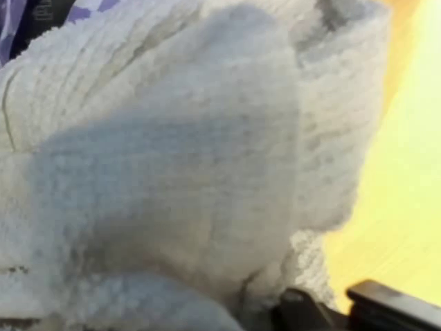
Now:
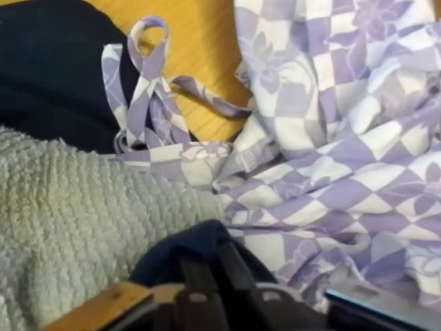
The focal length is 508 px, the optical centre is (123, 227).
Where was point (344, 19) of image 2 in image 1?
out of view
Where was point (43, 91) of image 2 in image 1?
out of view
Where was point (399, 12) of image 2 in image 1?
out of view
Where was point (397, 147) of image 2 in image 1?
out of view
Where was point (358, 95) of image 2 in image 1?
out of view
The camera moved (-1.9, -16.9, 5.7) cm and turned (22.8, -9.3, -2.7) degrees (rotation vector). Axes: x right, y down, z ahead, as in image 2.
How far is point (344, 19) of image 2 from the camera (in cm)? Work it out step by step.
In image 1: out of view, so can't triangulate
Depth by eye: about 22.0 cm
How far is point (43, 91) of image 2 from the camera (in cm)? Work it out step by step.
In image 1: out of view, so can't triangulate
Depth by eye: about 24.2 cm
